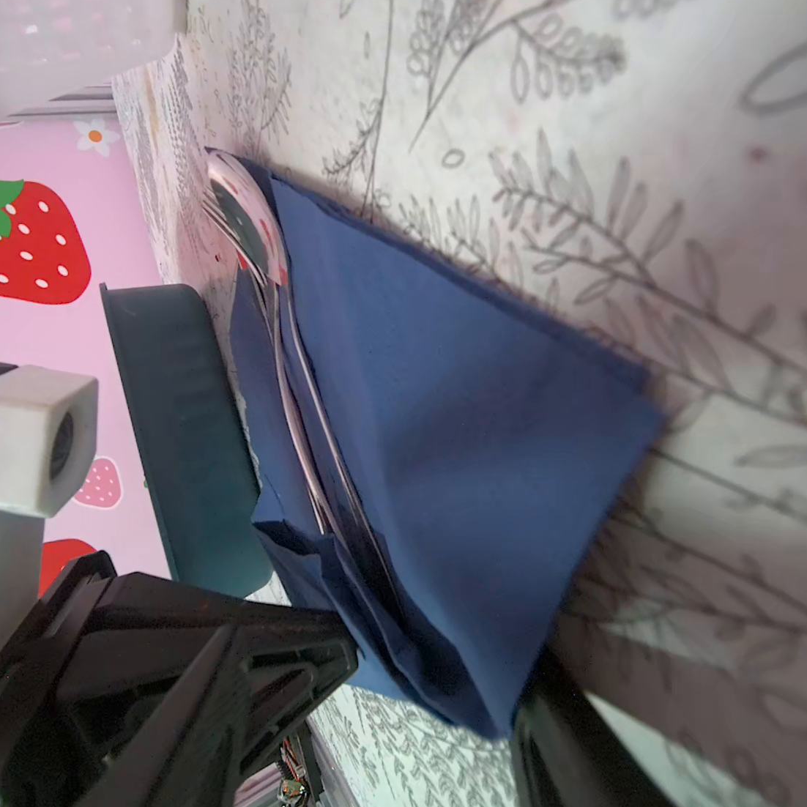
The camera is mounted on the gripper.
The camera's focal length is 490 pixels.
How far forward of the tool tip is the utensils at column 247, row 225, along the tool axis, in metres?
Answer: 0.110 m
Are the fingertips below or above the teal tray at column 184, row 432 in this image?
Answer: below
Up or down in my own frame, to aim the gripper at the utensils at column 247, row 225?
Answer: up
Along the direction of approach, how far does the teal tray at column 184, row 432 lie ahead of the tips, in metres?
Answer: 0.213 m
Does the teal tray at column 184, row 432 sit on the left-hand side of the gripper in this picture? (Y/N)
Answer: Y
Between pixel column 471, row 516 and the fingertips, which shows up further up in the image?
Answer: pixel column 471, row 516
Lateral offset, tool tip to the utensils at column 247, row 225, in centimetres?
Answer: 4.2 cm to the left
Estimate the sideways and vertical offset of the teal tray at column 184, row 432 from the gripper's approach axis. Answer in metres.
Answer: 0.124 m to the left, then 0.091 m down
